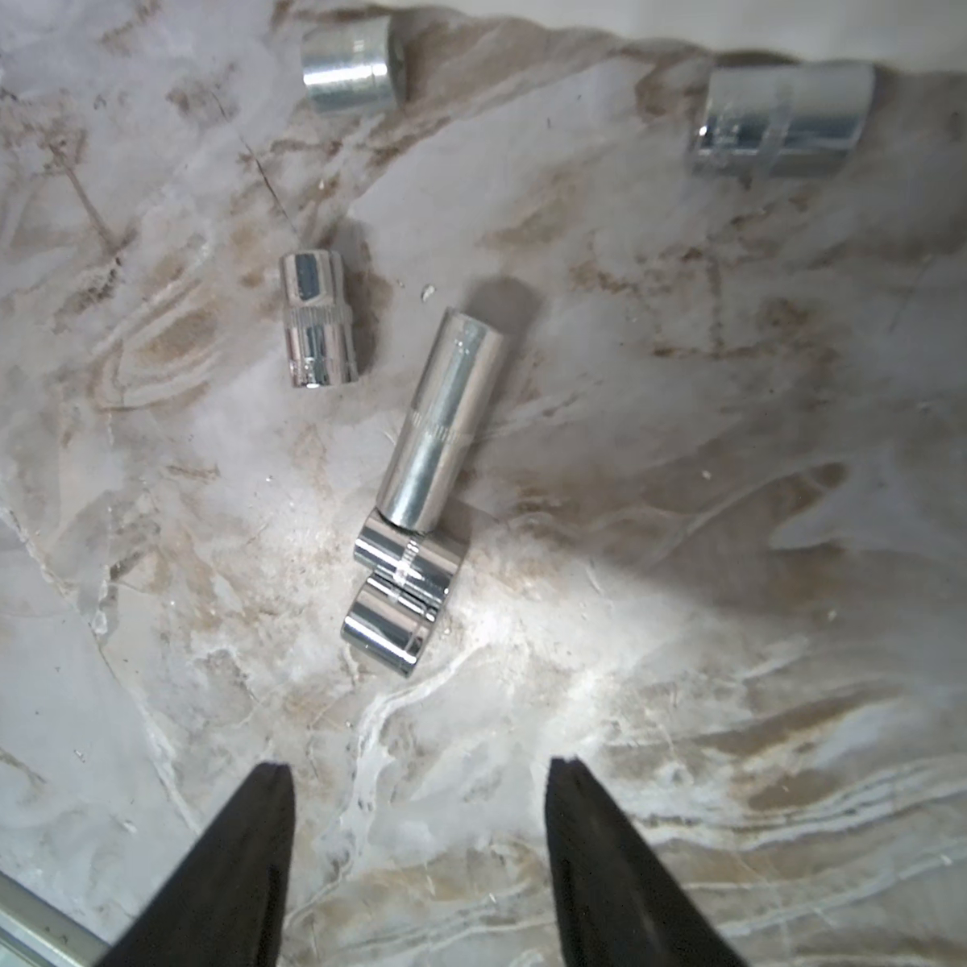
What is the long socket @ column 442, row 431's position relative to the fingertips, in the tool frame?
Getting the fingertips onto the long socket @ column 442, row 431 requires moving 0.4 cm to the right, 4.1 cm up and 5.5 cm forward.
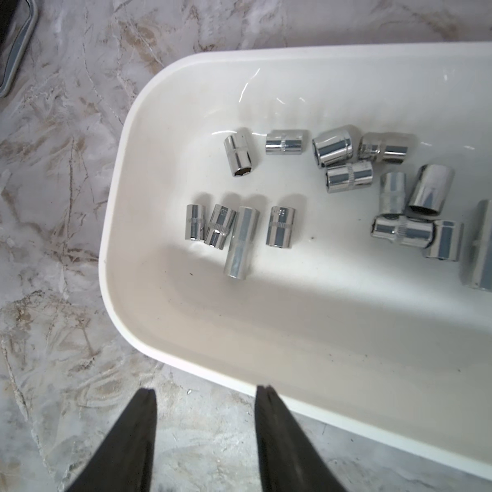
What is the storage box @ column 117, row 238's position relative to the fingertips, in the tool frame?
Getting the fingertips onto the storage box @ column 117, row 238 requires moving 5.9 cm to the left, 1.2 cm up and 9.7 cm forward.
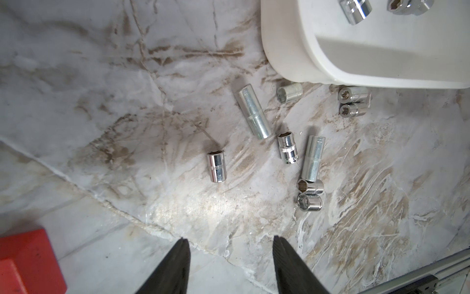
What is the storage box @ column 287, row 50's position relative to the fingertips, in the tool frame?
Getting the fingertips onto the storage box @ column 287, row 50 requires moving 3.8 cm to the right, 9.6 cm up and 7.2 cm forward.
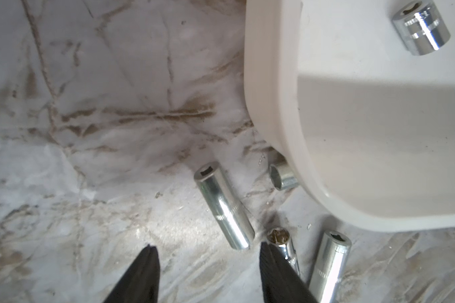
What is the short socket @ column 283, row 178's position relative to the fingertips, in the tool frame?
Getting the fingertips onto the short socket @ column 283, row 178 requires moving 4.1 cm to the right, 0.8 cm up and 3.9 cm forward.
